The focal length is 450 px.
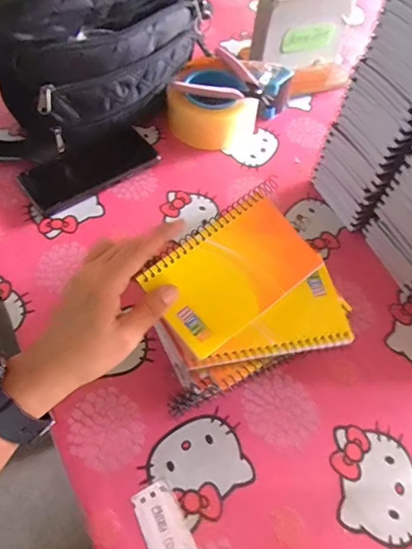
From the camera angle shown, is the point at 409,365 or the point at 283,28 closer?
the point at 409,365

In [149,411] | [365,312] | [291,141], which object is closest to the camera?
[149,411]

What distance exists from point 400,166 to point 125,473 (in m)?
0.37

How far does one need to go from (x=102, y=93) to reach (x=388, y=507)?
49.9 cm

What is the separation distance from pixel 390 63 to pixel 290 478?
14.76 inches

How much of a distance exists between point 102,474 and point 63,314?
15.2 cm

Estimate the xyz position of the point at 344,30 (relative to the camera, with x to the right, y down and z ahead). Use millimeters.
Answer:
(214, -377, 679)

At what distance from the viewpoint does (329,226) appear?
1.738 ft

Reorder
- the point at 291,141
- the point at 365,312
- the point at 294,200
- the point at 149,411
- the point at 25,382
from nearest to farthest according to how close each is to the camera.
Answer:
the point at 25,382 < the point at 149,411 < the point at 365,312 < the point at 294,200 < the point at 291,141

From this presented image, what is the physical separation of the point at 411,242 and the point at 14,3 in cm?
47.8

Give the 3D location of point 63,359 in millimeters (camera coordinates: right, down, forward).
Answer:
(-95, 57, 304)

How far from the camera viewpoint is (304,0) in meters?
0.61

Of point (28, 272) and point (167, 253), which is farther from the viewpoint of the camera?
point (28, 272)

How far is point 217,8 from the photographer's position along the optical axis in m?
0.81

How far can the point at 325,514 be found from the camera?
0.36m

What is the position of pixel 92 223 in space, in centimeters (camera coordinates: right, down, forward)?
(-13.1, -5.9, 51.8)

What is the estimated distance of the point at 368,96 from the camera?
0.44m

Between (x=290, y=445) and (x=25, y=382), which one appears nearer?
(x=25, y=382)

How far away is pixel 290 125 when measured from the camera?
634 millimetres

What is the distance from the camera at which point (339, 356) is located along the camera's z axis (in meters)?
0.44

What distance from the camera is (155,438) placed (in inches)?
15.36

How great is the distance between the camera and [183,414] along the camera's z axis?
1.317 ft

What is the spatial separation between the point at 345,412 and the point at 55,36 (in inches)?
19.02
